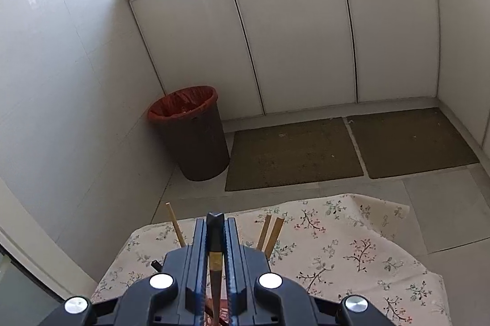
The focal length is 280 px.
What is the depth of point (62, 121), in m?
0.617
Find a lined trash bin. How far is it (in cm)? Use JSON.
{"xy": [187, 118], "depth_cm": 88.7}
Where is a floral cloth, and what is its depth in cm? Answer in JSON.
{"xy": [336, 247], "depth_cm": 40.3}
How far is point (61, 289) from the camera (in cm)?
41.4
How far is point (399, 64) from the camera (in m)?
0.877
